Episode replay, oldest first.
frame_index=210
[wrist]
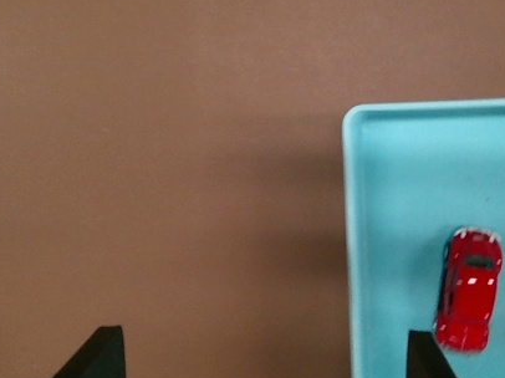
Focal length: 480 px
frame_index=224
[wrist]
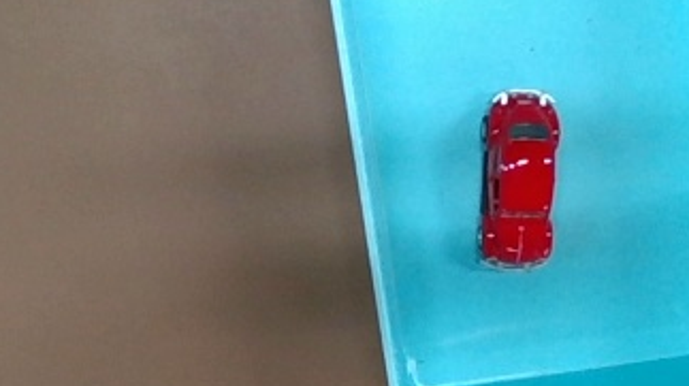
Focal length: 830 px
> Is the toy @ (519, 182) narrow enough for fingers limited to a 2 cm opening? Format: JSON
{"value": false}
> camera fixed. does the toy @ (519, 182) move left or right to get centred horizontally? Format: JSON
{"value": "left"}
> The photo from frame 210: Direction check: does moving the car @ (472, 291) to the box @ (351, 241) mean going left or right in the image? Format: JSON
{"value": "left"}
